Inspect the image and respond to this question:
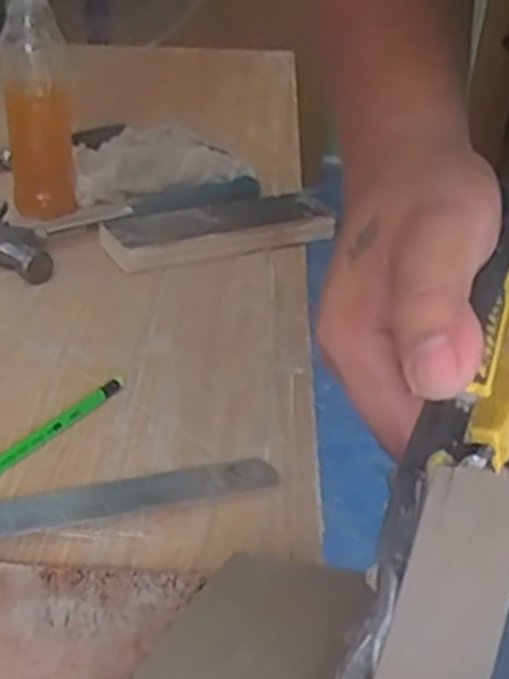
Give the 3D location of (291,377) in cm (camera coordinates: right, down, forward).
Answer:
(2.1, 2.4, 49.8)

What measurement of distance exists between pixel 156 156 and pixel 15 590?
499 mm

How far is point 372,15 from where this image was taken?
0.355 meters

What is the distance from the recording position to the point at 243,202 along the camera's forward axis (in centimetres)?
69.9

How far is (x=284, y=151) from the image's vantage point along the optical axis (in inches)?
34.50

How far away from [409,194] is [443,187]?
11 mm

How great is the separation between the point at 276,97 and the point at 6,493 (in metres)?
0.763

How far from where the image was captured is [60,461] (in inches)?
16.32

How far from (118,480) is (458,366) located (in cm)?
20.1

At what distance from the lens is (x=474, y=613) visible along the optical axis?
0.731ft

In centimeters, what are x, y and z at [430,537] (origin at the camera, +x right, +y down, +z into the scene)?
(5.0, 5.6, 23.3)

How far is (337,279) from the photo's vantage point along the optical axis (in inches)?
12.18

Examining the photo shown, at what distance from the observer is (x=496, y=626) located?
22.1 cm

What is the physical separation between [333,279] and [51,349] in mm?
255

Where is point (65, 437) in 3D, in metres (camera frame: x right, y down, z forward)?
(-0.100, 0.052, 0.430)

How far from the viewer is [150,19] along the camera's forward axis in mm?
1684

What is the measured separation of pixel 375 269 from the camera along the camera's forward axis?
297mm
